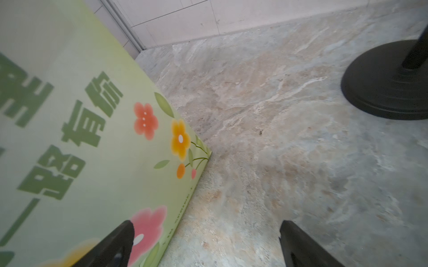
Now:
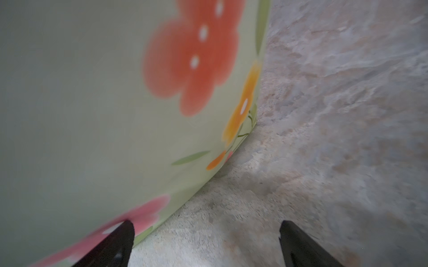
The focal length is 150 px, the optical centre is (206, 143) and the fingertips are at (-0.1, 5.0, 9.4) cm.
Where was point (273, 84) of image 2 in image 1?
[203, 112]
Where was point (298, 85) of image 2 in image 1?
[214, 114]
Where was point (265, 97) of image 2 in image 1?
[198, 119]
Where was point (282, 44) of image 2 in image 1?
[210, 87]
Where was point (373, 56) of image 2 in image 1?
[244, 101]
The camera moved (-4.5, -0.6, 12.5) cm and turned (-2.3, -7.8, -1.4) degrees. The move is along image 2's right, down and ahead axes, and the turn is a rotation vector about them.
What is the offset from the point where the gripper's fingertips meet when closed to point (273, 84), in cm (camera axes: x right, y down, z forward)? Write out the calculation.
Match in image 1: (203, 112)
Lens distortion: small
Without the rotation = (203, 112) rotated by (2.3, 7.8, 1.4) degrees = (224, 106)
Parallax in x = 224 - 273 = -49 px
Pixels from centre = 224 - 206 = 18 px
Depth = (focal length * move right - pixels from centre * move ahead) / parallax = (150 * (-4.5) - 18 * 12.5) / (-49) = (-675 - 225) / (-49) = -900 / (-49) = 18.4 cm
Right of the camera: about 8.3 cm
Down from the camera: about -6.8 cm
Offset = (right, down, depth) - fingertips = (8.3, -6.8, 18.4) - (-0.1, 5.0, 9.4) = (8.4, -11.8, 9.0) cm
Between the fingers? no
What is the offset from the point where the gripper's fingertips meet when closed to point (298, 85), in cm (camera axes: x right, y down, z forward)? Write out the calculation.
Match in image 1: (214, 114)
Lens distortion: small
Without the rotation = (214, 114) rotated by (2.3, 7.8, 1.4) degrees = (236, 108)
Parallax in x = 236 - 298 = -62 px
Pixels from centre = 236 - 206 = 30 px
Depth = (focal length * move right - pixels from centre * move ahead) / parallax = (150 * (-4.5) - 30 * 12.5) / (-62) = (-675 - 375) / (-62) = -1050 / (-62) = 16.9 cm
Right of the camera: about 10.3 cm
Down from the camera: about -6.1 cm
Offset = (right, down, depth) - fingertips = (10.3, -6.1, 16.9) - (-0.1, 5.0, 9.4) = (10.4, -11.1, 7.5) cm
Between the fingers? no
